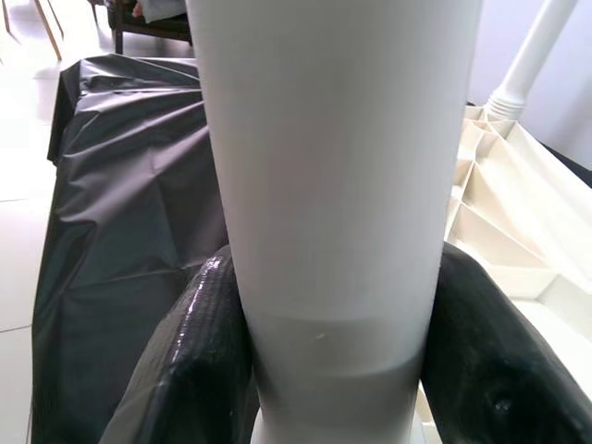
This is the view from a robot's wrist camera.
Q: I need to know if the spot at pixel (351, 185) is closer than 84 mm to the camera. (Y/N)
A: Y
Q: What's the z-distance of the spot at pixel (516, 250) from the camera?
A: 309 mm
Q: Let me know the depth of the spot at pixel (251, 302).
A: 64 mm
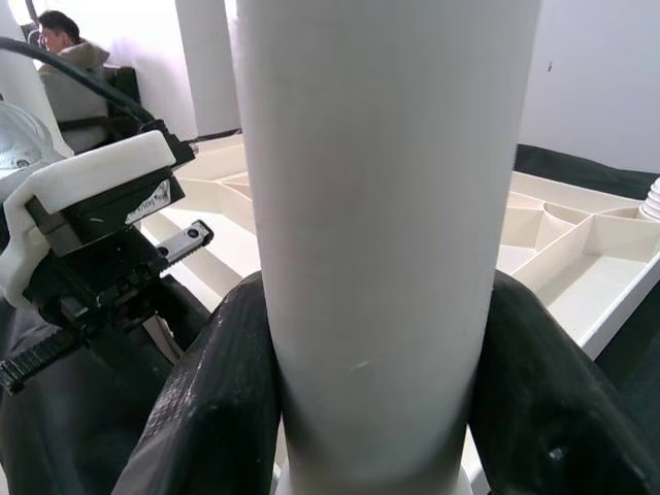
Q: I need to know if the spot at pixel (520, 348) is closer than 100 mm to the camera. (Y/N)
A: Y
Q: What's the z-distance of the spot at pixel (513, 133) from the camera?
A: 57 mm
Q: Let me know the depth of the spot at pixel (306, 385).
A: 64 mm
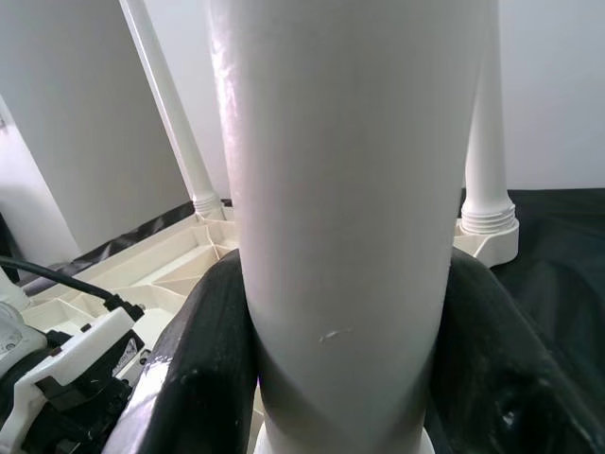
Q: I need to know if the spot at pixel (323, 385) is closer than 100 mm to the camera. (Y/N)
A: Y
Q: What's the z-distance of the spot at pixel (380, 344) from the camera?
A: 59 mm
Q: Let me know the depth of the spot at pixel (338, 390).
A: 61 mm
